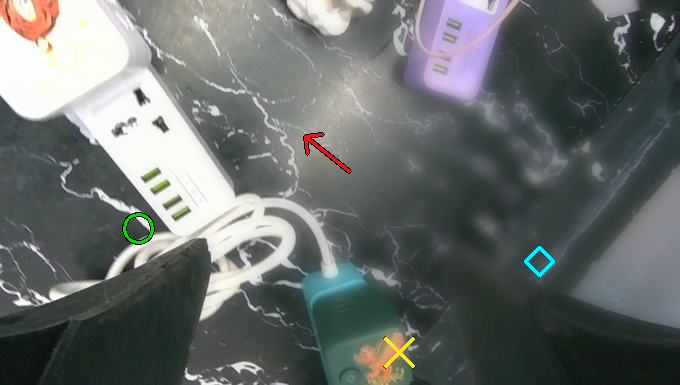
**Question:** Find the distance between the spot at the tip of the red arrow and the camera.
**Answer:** about 0.301 m

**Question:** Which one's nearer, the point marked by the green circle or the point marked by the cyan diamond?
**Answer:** the point marked by the green circle

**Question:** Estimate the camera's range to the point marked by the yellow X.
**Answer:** about 0.264 m

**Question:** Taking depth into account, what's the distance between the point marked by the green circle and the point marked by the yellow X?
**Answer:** about 0.203 m

